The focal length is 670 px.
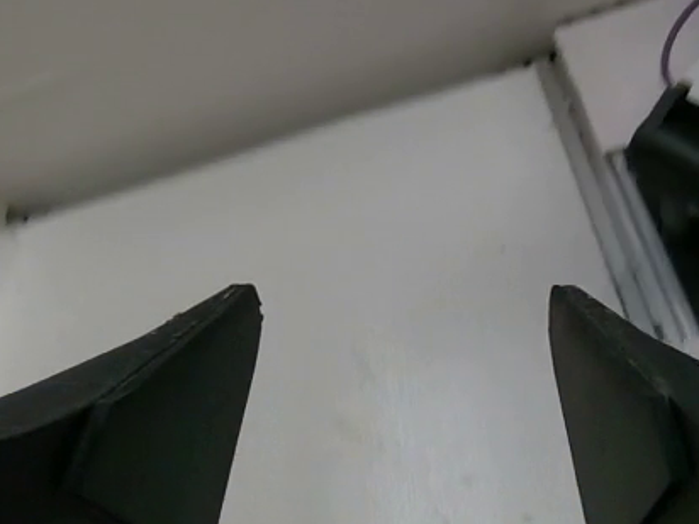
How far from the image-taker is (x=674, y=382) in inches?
3.32

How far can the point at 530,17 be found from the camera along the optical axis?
716 millimetres

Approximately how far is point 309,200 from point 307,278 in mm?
99

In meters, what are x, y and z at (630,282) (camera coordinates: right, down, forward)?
(0.240, 0.018, 0.547)

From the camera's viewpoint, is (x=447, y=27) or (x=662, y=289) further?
(x=447, y=27)

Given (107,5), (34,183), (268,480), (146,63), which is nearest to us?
(268,480)

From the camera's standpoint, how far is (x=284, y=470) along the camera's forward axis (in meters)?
0.577

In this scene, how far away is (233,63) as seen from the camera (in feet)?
2.474

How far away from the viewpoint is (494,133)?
2.256 feet

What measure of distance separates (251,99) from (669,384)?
0.760 metres

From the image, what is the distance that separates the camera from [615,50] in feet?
2.232

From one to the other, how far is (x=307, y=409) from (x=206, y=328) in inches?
19.22

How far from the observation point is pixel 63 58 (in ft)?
2.429

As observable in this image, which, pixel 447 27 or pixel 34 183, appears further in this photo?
pixel 34 183

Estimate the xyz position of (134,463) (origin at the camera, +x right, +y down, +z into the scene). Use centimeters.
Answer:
(-2.9, 2.8, 9.6)

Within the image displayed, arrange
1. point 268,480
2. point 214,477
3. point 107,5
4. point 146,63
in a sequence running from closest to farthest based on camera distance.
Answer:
point 214,477
point 268,480
point 107,5
point 146,63

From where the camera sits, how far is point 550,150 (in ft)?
2.131

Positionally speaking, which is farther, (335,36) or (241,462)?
(335,36)

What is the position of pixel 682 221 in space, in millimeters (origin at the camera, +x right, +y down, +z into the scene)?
(282, -34, 533)

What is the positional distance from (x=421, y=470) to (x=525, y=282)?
0.185 metres

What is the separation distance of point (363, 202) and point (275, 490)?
0.294 metres

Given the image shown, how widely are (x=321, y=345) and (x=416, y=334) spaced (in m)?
0.091

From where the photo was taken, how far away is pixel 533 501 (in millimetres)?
489
